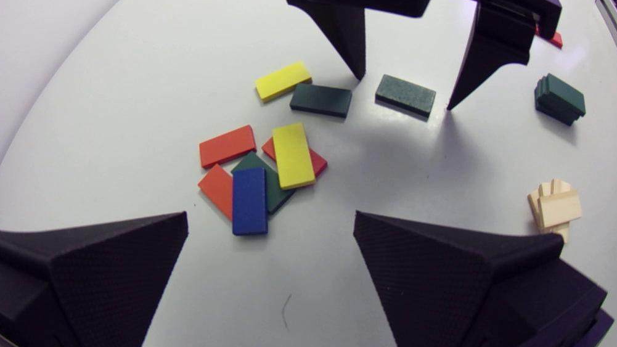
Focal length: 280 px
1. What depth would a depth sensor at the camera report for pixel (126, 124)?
About 23.0cm.
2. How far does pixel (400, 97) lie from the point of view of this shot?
About 18.5cm.
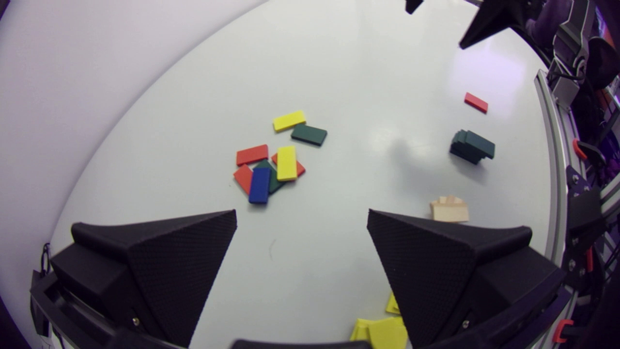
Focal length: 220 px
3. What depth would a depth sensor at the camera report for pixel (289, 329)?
About 16.1cm.
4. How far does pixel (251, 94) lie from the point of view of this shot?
About 34.8cm.
